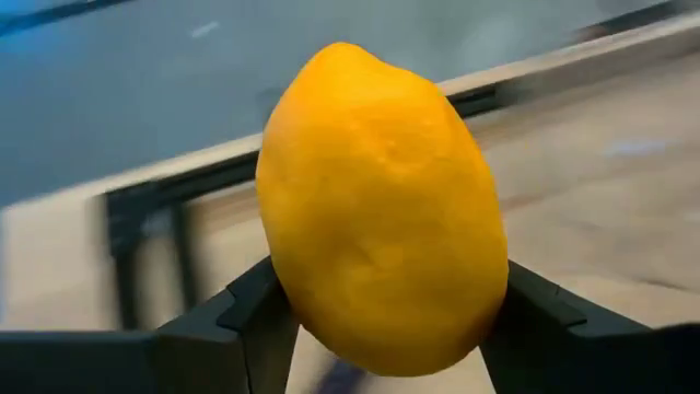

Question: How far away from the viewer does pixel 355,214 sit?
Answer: I'd estimate 69 mm.

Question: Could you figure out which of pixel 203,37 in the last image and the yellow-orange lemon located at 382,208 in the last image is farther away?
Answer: Probably pixel 203,37 in the last image.

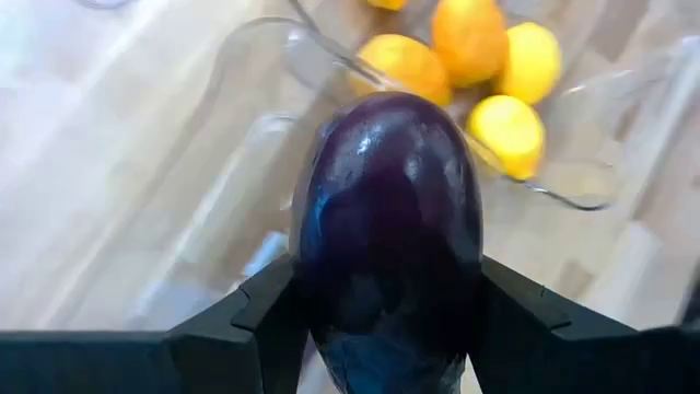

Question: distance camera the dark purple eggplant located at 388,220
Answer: The dark purple eggplant located at 388,220 sits about 72 mm away.

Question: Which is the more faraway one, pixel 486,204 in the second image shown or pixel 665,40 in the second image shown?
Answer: It's pixel 665,40 in the second image shown.

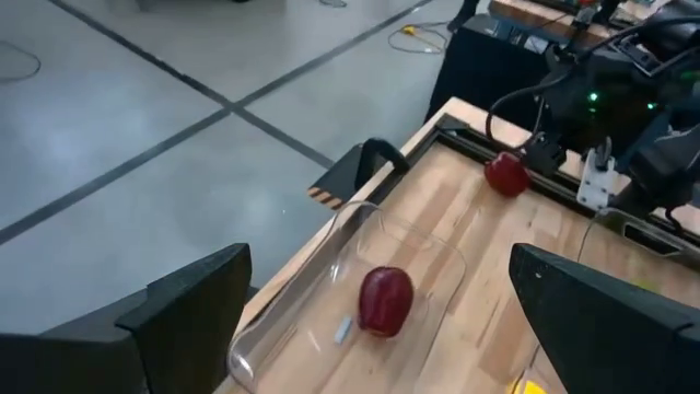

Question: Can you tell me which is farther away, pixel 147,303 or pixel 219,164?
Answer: I'd go with pixel 219,164.

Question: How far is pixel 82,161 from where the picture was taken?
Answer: I'd estimate 1687 mm.

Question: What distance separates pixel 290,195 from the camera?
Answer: Somewhere near 1724 mm.

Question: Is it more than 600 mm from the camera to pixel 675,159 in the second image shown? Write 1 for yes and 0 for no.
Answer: 0

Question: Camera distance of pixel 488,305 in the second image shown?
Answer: Around 78 mm.

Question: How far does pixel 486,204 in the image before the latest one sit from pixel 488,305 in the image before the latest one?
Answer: 252 mm

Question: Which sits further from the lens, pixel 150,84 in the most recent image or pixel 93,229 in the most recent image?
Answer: My answer is pixel 150,84 in the most recent image.

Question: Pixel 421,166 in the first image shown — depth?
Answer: Estimated at 68 mm.

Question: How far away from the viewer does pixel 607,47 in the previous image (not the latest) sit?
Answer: Close to 353 mm.

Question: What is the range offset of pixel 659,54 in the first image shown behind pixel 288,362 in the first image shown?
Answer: Just about 249 mm.

